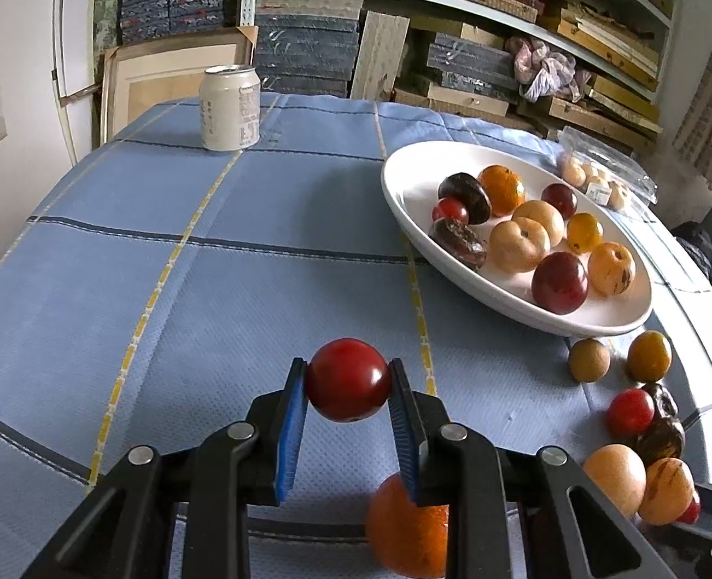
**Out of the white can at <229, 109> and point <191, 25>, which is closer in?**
The white can at <229, 109>

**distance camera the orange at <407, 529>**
Approx. 83 mm

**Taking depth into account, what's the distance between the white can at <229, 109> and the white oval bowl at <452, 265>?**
Approx. 257 mm

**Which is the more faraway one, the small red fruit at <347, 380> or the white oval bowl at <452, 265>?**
The white oval bowl

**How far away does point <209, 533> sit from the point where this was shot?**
Approx. 45 mm

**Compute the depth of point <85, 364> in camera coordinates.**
Approx. 132 mm

